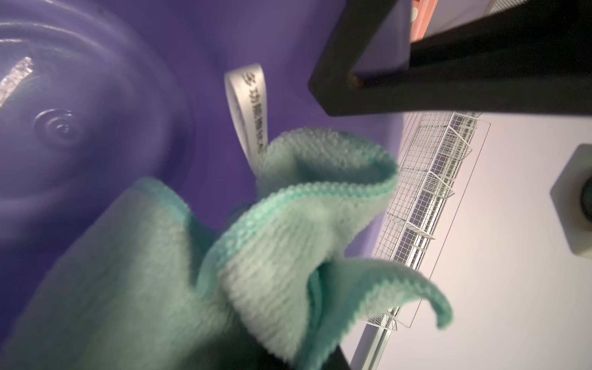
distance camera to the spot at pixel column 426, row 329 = 0.57 meters
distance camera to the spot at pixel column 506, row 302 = 0.53 meters
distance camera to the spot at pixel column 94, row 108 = 0.15 meters
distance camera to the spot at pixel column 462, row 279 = 0.56 meters
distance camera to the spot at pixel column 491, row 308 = 0.54 meters
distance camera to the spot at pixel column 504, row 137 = 0.57 meters
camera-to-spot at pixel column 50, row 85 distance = 0.13 meters
